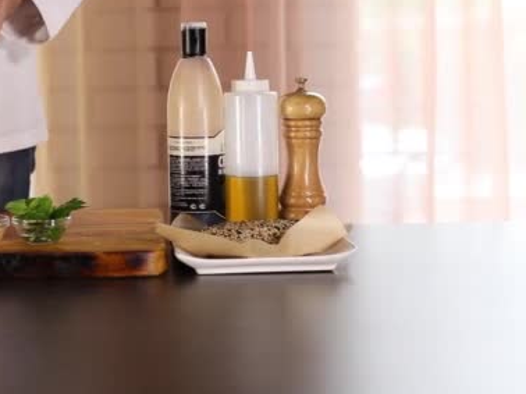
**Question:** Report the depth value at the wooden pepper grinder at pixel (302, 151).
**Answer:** Looks like 8.3 feet.

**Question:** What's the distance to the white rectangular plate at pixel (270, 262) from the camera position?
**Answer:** Roughly 7.7 feet.

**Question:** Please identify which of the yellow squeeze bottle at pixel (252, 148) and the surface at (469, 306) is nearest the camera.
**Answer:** I'd say the surface at (469, 306).

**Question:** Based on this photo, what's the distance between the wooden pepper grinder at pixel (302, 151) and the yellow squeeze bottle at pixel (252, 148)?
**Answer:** ~0.2 feet

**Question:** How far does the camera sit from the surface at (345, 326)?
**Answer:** 6.9 feet or so.

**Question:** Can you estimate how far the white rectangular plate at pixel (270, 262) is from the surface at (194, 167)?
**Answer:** Estimated: 0.7 feet.

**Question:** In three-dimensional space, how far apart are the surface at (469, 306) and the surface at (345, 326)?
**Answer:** Straight line: 0.5 feet.

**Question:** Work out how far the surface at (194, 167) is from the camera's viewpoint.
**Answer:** Maybe 8.3 feet.

